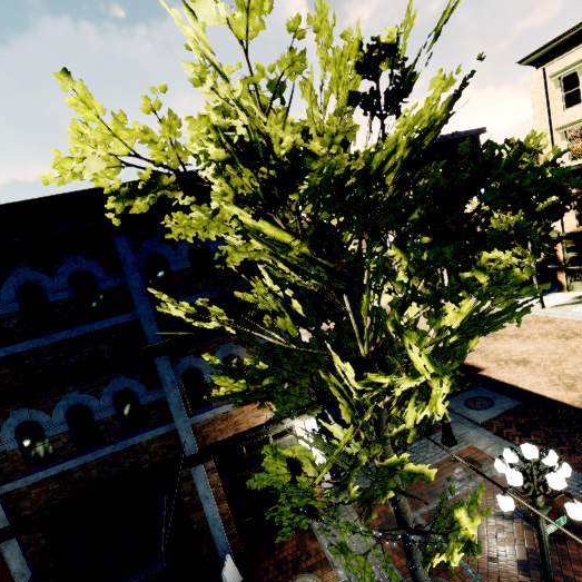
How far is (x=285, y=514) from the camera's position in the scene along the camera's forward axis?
5.51 metres

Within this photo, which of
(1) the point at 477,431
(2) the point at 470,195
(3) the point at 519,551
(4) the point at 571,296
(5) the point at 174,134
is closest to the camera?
(5) the point at 174,134

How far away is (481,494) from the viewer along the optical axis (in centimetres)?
445

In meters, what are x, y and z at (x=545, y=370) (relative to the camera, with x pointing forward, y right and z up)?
(14.81, 10.87, -3.37)

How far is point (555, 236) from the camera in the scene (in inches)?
902

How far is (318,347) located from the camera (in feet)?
21.4

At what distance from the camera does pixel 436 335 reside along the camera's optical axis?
5.77 meters

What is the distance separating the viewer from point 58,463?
311 inches

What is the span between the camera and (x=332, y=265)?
3984mm

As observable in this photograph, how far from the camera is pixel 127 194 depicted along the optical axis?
3695 mm

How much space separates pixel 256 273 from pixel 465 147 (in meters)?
4.15

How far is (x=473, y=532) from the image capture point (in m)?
4.32

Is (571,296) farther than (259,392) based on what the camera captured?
Yes

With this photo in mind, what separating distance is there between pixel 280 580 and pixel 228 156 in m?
9.52

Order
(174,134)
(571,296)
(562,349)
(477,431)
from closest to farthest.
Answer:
(174,134) < (477,431) < (562,349) < (571,296)

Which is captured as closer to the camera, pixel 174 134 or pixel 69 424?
pixel 174 134

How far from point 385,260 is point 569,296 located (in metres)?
24.4

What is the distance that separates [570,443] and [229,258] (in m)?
11.8

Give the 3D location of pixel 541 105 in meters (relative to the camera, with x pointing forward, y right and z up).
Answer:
(21.94, 15.44, 11.43)

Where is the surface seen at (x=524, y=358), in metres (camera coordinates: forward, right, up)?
(16.24, 10.90, -3.16)

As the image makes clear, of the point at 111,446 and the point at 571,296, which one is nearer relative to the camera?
the point at 111,446

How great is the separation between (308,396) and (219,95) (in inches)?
184

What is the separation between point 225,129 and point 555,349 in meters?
18.7
